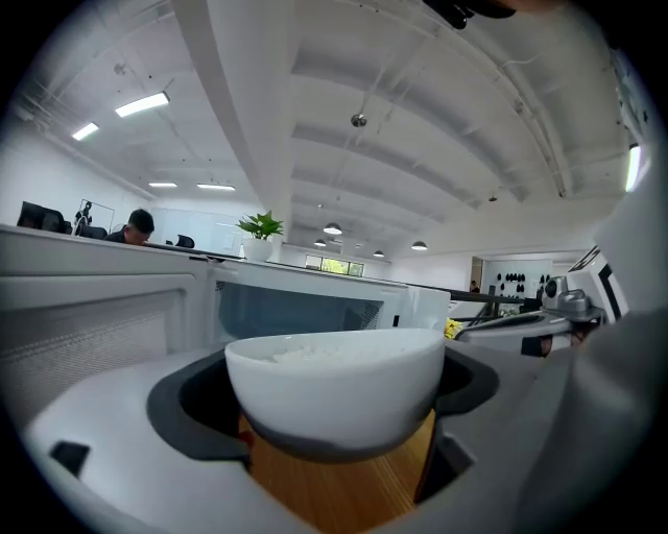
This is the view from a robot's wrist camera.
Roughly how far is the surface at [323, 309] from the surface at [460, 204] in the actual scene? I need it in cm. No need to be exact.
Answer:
About 539 cm
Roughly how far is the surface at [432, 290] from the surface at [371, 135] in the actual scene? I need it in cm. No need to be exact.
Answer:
About 338 cm
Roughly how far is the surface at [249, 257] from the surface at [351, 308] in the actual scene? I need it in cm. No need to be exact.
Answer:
About 28 cm
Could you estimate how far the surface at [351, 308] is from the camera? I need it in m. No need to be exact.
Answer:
About 0.42 m
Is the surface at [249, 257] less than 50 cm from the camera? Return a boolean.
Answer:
True
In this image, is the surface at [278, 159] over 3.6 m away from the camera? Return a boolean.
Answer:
False
